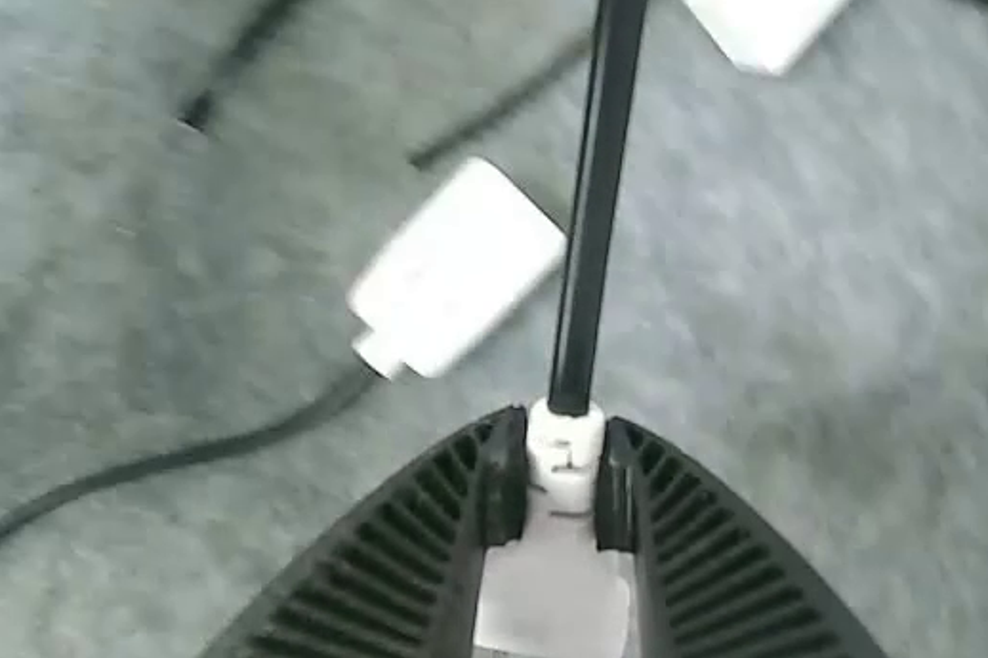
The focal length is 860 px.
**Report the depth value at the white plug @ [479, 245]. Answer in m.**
0.222 m

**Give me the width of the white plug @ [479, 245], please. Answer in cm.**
3.5 cm

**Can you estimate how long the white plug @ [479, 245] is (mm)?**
59 mm

